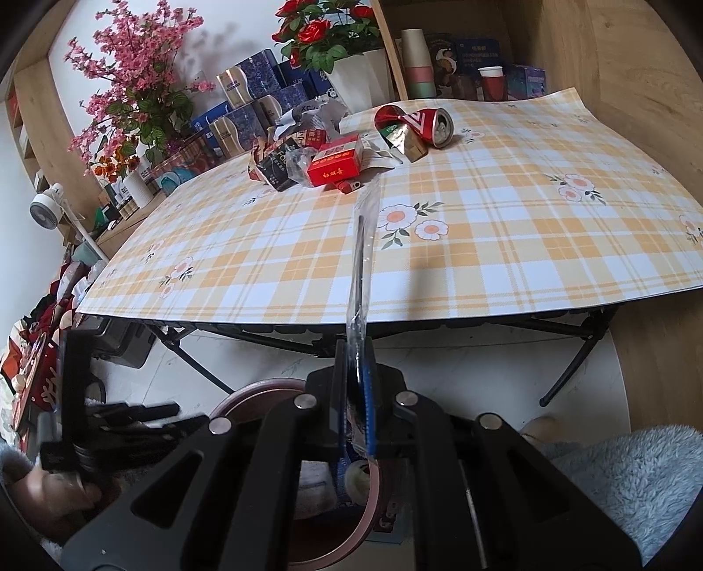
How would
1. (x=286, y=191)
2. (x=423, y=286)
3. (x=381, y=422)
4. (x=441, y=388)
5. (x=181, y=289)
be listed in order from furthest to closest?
(x=441, y=388) > (x=286, y=191) > (x=181, y=289) > (x=423, y=286) > (x=381, y=422)

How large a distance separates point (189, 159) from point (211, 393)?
0.805 meters

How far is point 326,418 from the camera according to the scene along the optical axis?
0.074m

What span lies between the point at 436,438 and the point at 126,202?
1645 millimetres

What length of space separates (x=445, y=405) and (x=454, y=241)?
0.493 m

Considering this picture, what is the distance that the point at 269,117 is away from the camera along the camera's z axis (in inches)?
31.11

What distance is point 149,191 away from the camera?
1.051 m

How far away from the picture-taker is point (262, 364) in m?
0.772

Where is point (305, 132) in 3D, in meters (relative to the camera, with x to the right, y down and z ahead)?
(-0.067, -0.215, 0.345)

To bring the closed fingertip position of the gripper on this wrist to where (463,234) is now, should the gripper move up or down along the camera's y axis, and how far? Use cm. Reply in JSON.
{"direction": "up", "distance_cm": 7.3}

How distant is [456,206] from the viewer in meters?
0.219

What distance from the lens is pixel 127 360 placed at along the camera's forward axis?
2.803 feet

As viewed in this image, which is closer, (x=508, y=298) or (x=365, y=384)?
(x=365, y=384)

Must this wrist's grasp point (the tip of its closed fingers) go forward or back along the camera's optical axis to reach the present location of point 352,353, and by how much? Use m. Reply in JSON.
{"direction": "back", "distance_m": 0.024}

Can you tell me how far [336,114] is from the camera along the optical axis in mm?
401

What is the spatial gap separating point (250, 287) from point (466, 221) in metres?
0.190

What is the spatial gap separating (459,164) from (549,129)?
23.8 centimetres

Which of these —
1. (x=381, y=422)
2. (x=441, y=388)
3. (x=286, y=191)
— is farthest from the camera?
(x=441, y=388)

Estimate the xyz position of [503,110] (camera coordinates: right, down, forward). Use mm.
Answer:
(310, -350, 408)

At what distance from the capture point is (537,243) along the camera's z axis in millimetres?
165

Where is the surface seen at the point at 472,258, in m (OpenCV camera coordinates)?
(0.083, -0.016, 0.174)

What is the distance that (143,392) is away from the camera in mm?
813

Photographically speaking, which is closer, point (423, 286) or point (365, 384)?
point (365, 384)

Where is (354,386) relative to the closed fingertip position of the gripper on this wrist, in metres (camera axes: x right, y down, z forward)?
(0.000, 0.004, -0.030)

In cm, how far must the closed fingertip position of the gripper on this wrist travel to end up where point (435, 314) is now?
5.6

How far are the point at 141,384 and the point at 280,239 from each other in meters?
1.137

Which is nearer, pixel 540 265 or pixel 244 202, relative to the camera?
pixel 540 265
